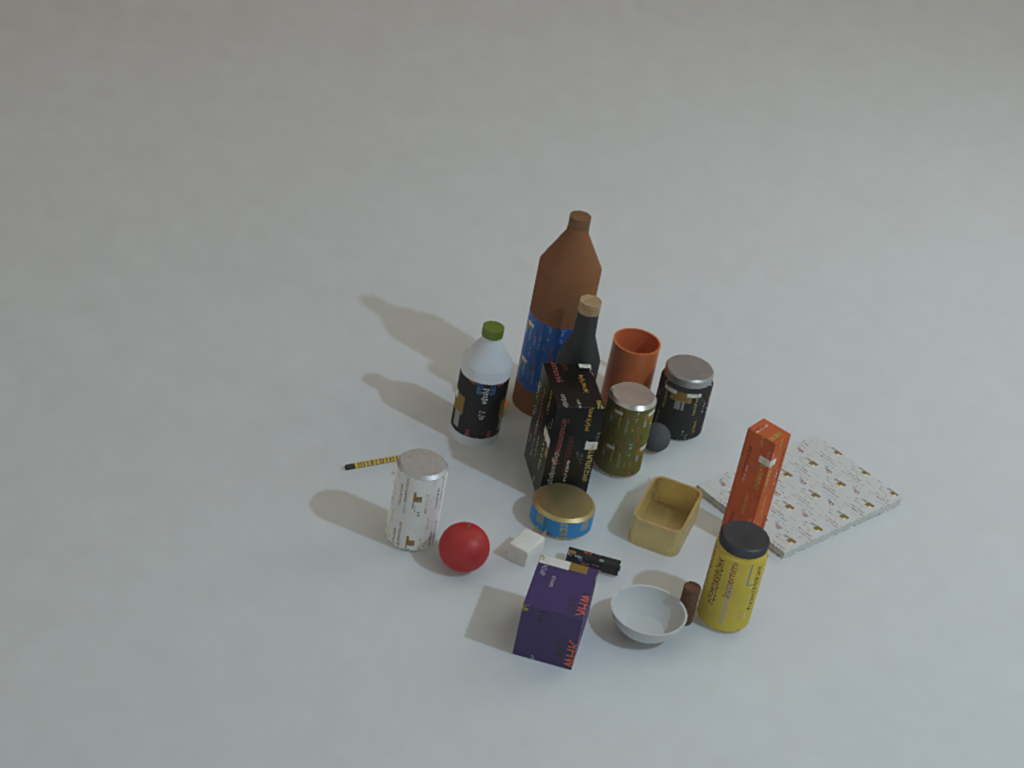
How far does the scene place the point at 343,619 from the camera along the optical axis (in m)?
2.62

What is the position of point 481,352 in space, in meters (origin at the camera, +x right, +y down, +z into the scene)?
(-0.041, -0.043, 2.889)

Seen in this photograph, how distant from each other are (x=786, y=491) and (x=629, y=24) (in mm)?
1528

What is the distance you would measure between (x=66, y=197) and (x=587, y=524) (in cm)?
105.9

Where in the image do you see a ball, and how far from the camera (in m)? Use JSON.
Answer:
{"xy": [658, 438], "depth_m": 2.990}

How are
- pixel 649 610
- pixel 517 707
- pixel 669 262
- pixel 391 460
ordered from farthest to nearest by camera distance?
pixel 669 262
pixel 391 460
pixel 649 610
pixel 517 707

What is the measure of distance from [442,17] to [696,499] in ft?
5.05

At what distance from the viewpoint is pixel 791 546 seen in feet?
9.40

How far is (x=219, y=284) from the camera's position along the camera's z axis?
10.482 ft

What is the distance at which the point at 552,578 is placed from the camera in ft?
8.58

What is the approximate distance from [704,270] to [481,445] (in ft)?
2.22

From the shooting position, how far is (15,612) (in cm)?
252.9

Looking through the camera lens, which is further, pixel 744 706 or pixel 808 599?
pixel 808 599

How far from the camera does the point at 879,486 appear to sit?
3.02 meters

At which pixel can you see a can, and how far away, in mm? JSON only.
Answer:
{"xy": [625, 429], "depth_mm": 2902}

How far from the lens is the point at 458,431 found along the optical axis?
2.95m

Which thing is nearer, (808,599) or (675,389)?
(808,599)

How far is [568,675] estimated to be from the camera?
102.23 inches

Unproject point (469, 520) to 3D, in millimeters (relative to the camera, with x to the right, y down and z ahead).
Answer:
(-56, 180, 2819)
